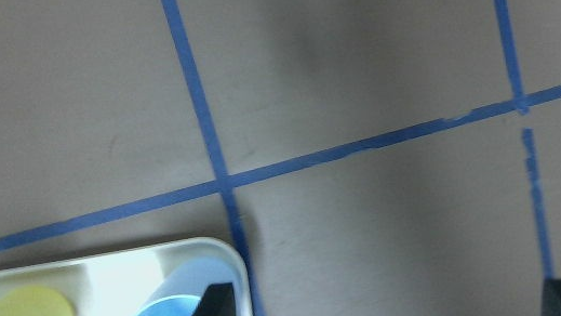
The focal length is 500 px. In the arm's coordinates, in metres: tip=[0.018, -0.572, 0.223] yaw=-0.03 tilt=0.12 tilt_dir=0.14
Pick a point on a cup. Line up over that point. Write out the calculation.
Cup: at (35, 315)
Where the gripper would land: (329, 158)
Gap right in the image ≈ -0.210 m
Gap up in the image ≈ -0.095 m
Image right, in the arm's axes = (cos(yaw), sin(yaw)) = (cos(-0.03), sin(-0.03)) = (1.000, -0.030)
Image up, in the arm's axes = (-sin(yaw), cos(yaw)) = (0.030, 1.000)
Move = gap right × image right + gap up × image up = -0.210 × (1.000, -0.030) + (-0.095) × (0.030, 1.000) = (-0.213, -0.089) m
Goal = tip + move = (0.018, -0.572) + (-0.213, -0.089) = (-0.195, -0.661) m
Distance to move = √((-0.213)² + (-0.089)²) = 0.231 m
Already lined up (within 0.02 m)? 0.231 ≥ 0.02, so no
